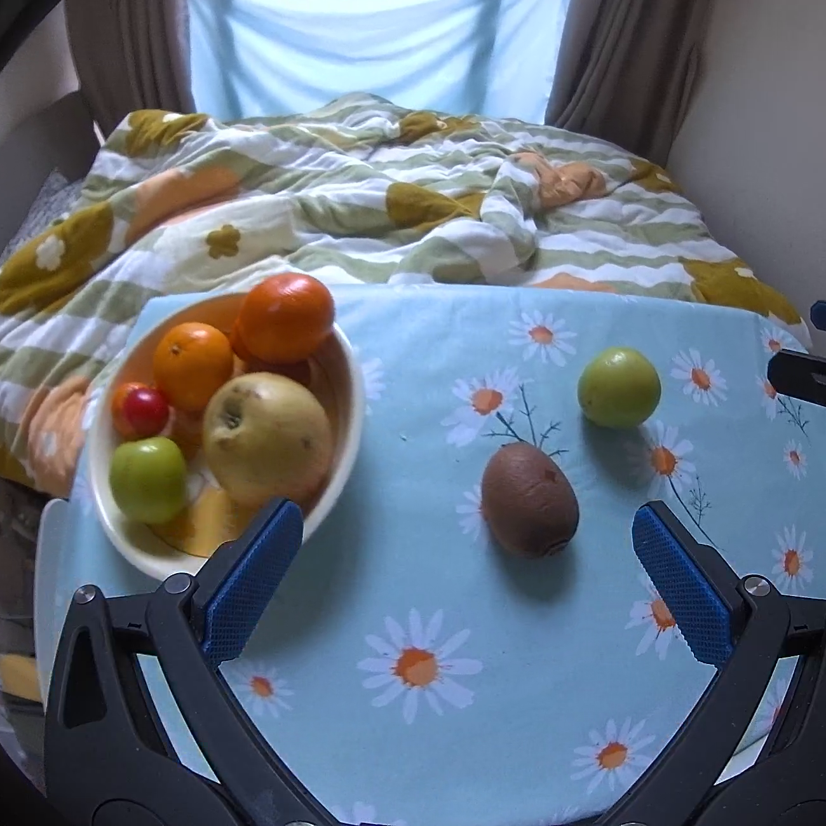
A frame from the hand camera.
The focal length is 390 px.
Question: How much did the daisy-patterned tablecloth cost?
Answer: The photo doesn't show what the tablecloth cost, so I can't tell.

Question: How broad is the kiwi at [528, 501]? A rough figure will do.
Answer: 5 centimeters

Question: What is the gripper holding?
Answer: Nothing

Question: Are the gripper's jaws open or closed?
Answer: The gripper's jaws are open.

